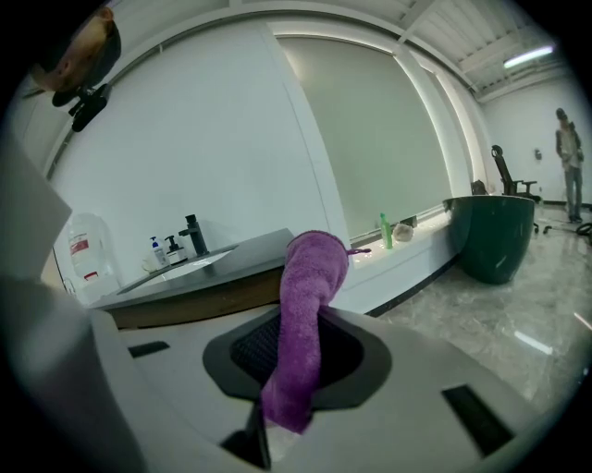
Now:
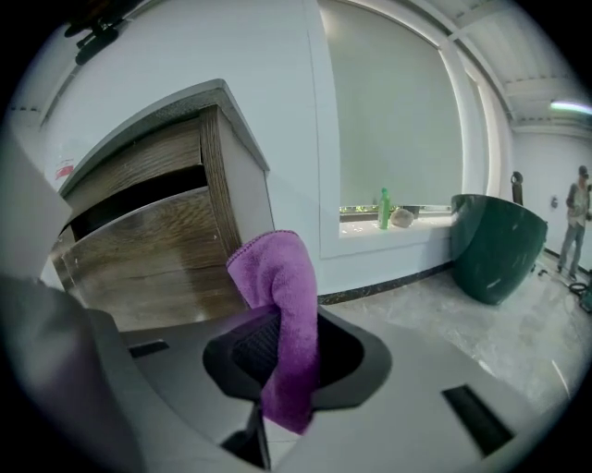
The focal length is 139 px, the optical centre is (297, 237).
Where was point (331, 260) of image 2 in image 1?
[353, 289]
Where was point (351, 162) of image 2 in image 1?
[349, 198]
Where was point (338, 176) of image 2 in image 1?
[344, 220]
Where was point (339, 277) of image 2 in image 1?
[362, 301]
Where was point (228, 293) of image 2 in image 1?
hidden
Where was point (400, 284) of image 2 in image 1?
[417, 290]
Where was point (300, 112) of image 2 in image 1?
[300, 171]
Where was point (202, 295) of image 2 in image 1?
hidden
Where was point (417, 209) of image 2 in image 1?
[414, 218]
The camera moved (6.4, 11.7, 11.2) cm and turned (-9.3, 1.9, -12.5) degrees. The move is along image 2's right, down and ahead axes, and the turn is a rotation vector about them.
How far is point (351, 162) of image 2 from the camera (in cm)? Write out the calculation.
Same point in image 1: (349, 198)
Lens distortion: too large to triangulate
Estimated depth ≈ 70.2 cm
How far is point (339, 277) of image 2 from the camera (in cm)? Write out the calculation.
Same point in image 1: (362, 301)
Lens distortion: too large to triangulate
Estimated depth ≈ 74.2 cm
